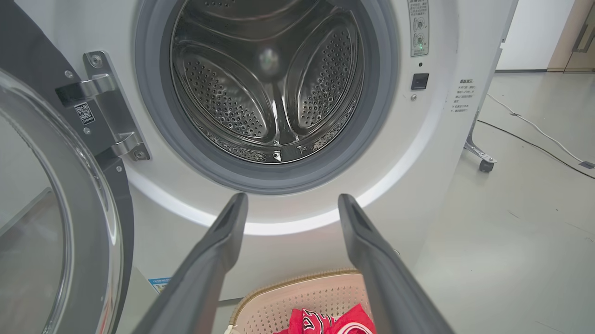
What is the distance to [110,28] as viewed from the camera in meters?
0.231

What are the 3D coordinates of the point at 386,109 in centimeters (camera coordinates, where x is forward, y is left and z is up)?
(31.8, -12.6, 10.0)

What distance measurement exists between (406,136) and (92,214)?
1.276 feet

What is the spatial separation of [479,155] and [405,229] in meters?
0.777

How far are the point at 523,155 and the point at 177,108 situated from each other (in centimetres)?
144.7

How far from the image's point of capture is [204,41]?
57.6cm

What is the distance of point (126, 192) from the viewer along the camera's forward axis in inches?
11.00

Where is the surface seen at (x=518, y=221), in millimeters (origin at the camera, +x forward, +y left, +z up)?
(695, -708, -137)

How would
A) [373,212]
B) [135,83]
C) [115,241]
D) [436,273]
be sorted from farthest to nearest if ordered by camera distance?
[436,273] → [373,212] → [135,83] → [115,241]

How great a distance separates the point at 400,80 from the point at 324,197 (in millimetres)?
211

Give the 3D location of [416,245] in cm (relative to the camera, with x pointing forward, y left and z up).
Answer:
(48.3, -25.6, -14.4)

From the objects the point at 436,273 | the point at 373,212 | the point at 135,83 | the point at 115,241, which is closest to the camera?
the point at 115,241

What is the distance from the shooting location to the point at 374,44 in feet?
0.903

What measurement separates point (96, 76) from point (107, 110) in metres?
0.038

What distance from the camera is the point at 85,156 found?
0.151 metres

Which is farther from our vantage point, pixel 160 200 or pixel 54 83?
pixel 160 200

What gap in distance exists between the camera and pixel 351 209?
0.088 meters

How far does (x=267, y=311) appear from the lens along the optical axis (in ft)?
1.346

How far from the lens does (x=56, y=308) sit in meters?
0.179

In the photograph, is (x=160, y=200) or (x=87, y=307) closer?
(x=87, y=307)

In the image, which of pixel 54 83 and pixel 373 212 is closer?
pixel 54 83

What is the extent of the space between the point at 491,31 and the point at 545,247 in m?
0.696

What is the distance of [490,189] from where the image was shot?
83.5 cm
